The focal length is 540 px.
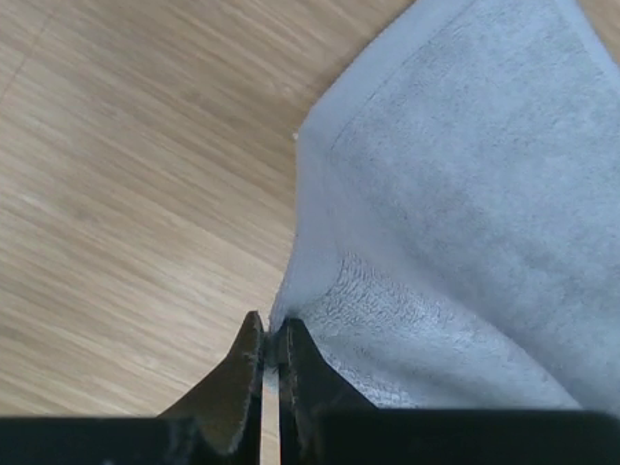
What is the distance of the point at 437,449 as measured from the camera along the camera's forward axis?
1.28 inches

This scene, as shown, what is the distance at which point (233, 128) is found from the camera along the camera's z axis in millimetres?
230

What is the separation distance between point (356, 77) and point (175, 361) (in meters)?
0.155

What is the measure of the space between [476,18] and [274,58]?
86 mm

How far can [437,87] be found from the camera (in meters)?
0.237

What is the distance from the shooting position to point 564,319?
279 millimetres

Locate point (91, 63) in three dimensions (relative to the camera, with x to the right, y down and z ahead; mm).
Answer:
(-87, -67, 215)

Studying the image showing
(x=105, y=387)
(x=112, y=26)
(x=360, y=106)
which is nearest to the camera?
(x=112, y=26)

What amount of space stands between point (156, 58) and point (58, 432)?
209 mm

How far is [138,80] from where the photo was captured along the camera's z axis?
220 mm

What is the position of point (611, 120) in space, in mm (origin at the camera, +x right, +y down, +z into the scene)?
(137, -51, 253)

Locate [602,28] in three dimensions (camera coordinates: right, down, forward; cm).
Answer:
(12.6, -8.8, 24.1)

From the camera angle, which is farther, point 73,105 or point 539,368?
point 539,368

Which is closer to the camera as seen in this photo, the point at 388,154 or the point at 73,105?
the point at 73,105

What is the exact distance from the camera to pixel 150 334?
0.826ft

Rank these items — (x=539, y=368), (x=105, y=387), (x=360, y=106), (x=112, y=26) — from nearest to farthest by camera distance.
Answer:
(x=112, y=26) → (x=360, y=106) → (x=105, y=387) → (x=539, y=368)

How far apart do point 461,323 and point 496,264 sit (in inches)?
1.39

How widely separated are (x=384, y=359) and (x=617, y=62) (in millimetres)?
168

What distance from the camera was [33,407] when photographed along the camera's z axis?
25.4cm

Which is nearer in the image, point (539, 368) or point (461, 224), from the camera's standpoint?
point (461, 224)

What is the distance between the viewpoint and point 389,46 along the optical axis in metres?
0.230

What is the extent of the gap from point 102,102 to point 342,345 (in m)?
0.145

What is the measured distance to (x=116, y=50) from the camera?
21.5 centimetres
